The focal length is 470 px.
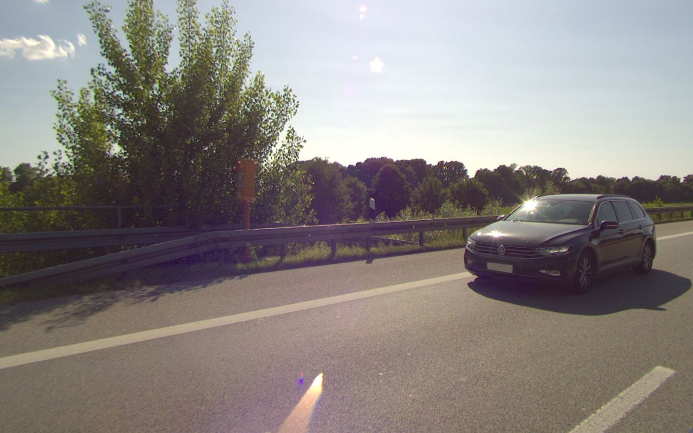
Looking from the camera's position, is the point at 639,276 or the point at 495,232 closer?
the point at 495,232

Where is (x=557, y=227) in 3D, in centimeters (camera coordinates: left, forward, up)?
(-329, 756, -16)

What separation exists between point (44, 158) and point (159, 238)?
330 centimetres

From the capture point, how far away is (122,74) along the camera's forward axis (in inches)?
405

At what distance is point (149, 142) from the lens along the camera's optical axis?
29.6ft

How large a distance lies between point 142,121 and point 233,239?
185 inches

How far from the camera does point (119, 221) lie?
948 cm

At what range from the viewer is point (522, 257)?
289 inches

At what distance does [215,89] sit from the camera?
11.8 m

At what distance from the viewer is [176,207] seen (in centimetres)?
981

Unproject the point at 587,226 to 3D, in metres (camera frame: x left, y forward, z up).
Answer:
(-3.76, 7.58, -0.15)

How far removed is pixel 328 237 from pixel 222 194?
3134 millimetres

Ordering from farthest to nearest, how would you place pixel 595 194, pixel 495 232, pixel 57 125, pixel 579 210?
pixel 57 125 → pixel 579 210 → pixel 595 194 → pixel 495 232

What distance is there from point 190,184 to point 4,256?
3649mm

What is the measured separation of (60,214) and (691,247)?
50.0 feet

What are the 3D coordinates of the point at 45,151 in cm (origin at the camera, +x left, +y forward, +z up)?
(645, 990, 134)

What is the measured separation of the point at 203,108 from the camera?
10.7 m

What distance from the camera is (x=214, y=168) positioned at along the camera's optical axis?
33.1ft

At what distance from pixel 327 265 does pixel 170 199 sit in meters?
3.64

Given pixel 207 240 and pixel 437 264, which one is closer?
pixel 207 240

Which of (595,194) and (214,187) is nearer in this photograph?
(595,194)

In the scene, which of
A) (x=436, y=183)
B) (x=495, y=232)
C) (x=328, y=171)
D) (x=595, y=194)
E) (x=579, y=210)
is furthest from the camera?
(x=328, y=171)

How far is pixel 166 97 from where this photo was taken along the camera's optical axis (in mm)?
10309
